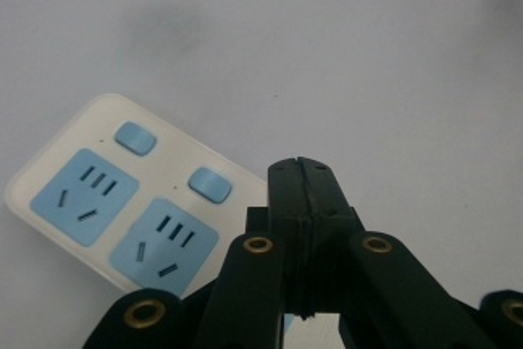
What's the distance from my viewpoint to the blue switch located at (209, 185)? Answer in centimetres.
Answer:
about 15.8 centimetres
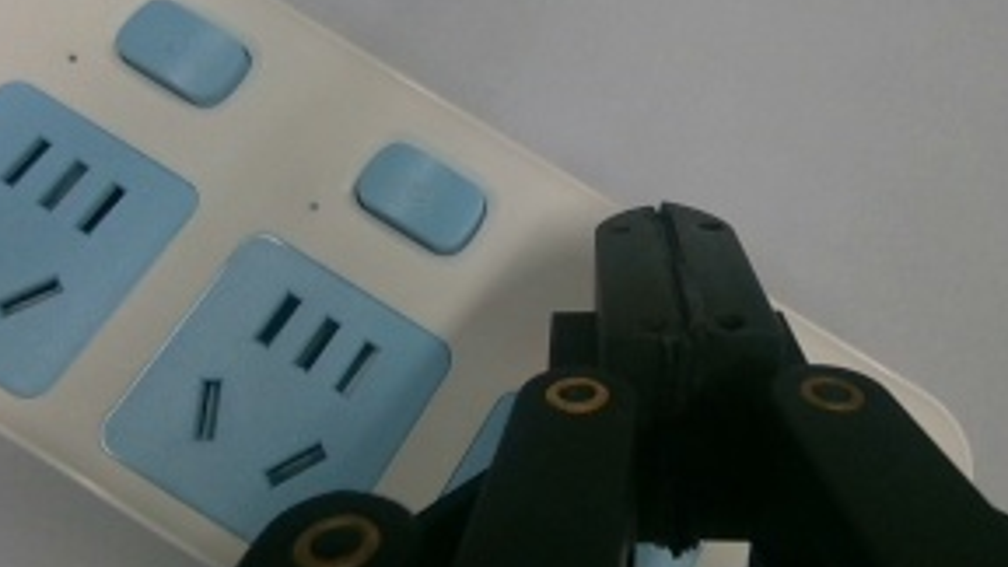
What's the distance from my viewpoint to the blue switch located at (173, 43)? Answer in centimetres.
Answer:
about 11.4 centimetres
